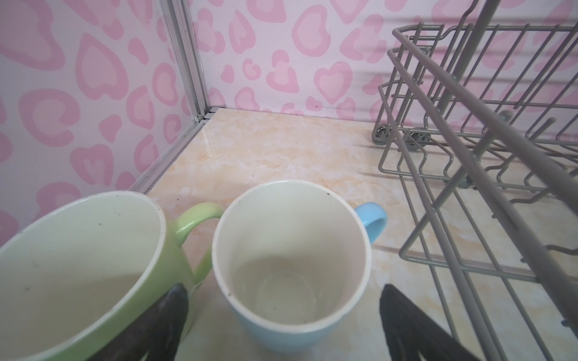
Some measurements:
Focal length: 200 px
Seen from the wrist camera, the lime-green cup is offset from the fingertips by 131 mm left.
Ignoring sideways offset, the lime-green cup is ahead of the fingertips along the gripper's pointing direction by 44 mm.
